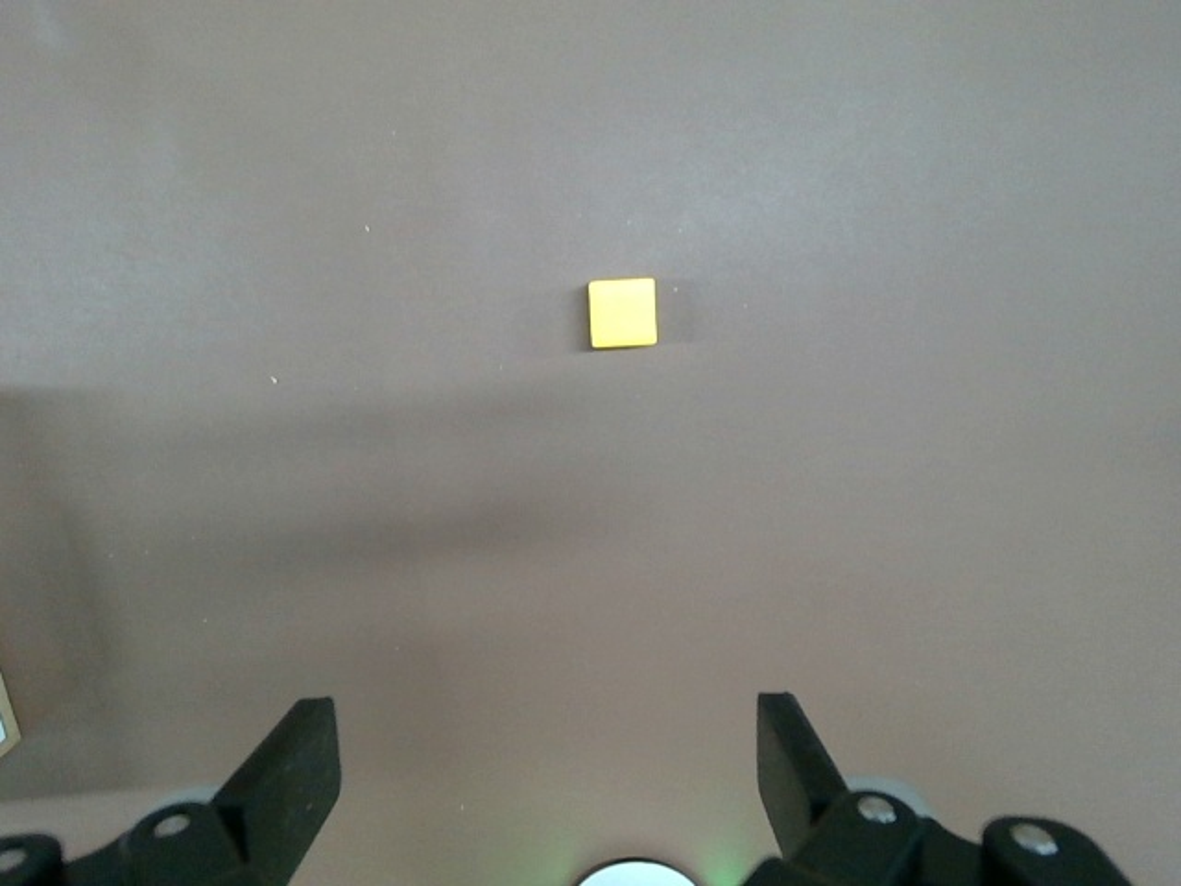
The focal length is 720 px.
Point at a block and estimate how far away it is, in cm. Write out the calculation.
Position in the image: (620, 303)
Edge pixels: (621, 279), (624, 345)
Apparent size = √((624 - 621)² + (345 - 279)²) = 66 px
Physical size ≈ 5.0 cm
Distance from the camera = focal length × physical size / apparent size = 720 × 5.0 / 66 = 54.5 cm
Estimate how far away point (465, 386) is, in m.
0.600
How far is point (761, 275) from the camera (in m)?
0.578
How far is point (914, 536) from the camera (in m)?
0.624
